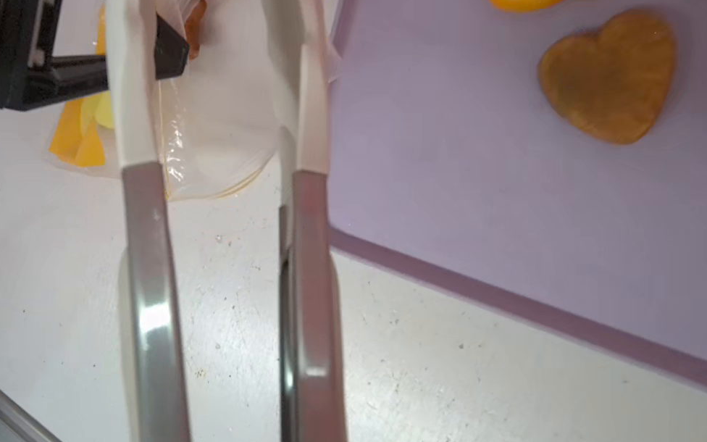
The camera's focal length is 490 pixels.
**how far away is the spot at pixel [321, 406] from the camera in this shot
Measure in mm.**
72

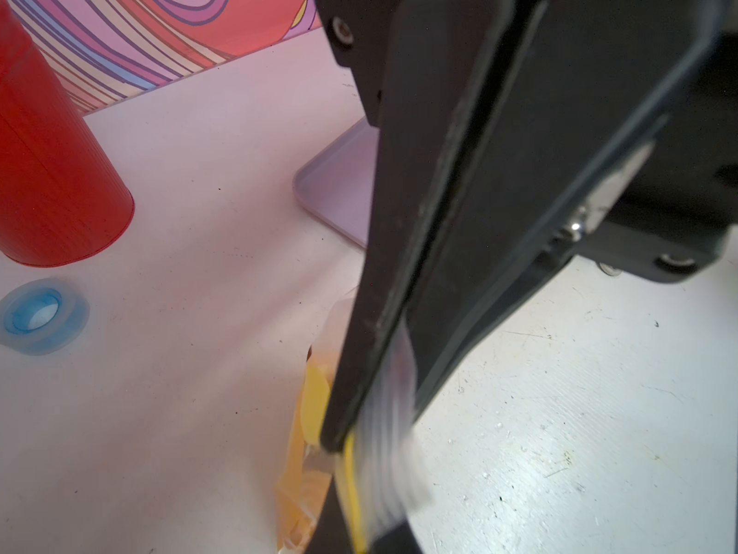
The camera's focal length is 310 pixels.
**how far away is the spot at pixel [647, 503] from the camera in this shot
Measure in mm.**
234

